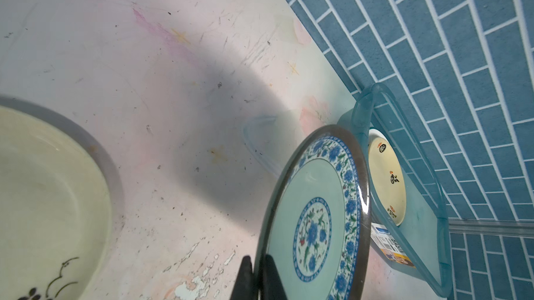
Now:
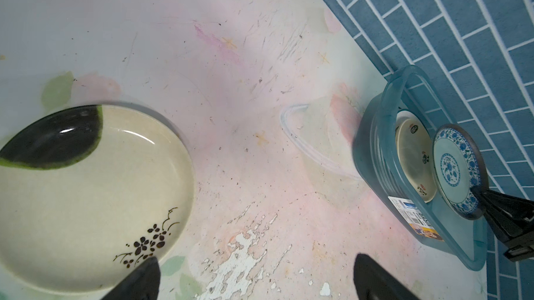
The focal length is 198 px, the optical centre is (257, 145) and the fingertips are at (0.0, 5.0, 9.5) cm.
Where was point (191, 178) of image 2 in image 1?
[104, 213]
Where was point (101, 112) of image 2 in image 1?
out of view
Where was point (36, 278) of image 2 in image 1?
out of view
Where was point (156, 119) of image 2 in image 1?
[52, 125]
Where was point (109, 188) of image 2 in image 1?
out of view
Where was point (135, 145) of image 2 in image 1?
[9, 163]
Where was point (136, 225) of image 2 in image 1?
out of view
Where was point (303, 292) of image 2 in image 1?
out of view
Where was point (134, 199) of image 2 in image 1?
out of view
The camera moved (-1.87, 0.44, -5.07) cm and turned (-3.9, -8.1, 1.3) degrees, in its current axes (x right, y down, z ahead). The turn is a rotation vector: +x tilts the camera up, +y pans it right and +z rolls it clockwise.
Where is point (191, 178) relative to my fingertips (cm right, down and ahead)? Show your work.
In image 1: (104, 213)
Lens distortion: small
With the camera's turn undone = (104, 213) rotated by (3.9, 8.1, -1.3) degrees = (148, 196)
Shift in x = 148 - 191 = -43 px
Pixels from centre = 148 - 257 = -109 px
Depth = (focal length * move right - pixels from centre * move ahead) / shift = (198 * (-1.87) - (-109) * (-5.07)) / (-43) = (-370.26 - 552.63) / (-43) = -922.89 / (-43) = 21.5 cm
Right of the camera ~ -7.2 cm
Down from the camera ~ 3.4 cm
From the fingertips = (right, down, depth) - fingertips = (-7.2, 3.4, 21.5) - (0.0, 5.0, 9.5) = (-7.2, -1.6, 12.0) cm
Would the fingertips close on that exact spot? no
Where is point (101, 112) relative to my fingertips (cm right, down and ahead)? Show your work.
In image 1: out of view, so can't triangulate
Estimated depth ~ 19.2 cm
Right of the camera = (x - centre x) * depth / focal length = (101 - 257) * 19.2 / 198 = -15.1 cm
Down from the camera = (y - centre y) * depth / focal length = (112 - 145) * 19.2 / 198 = -3.2 cm
From the fingertips = (right, down, depth) - fingertips = (-15.1, -3.2, 19.2) - (0.0, 5.0, 9.5) = (-15.1, -8.2, 9.7) cm
Would the fingertips close on that exact spot? no
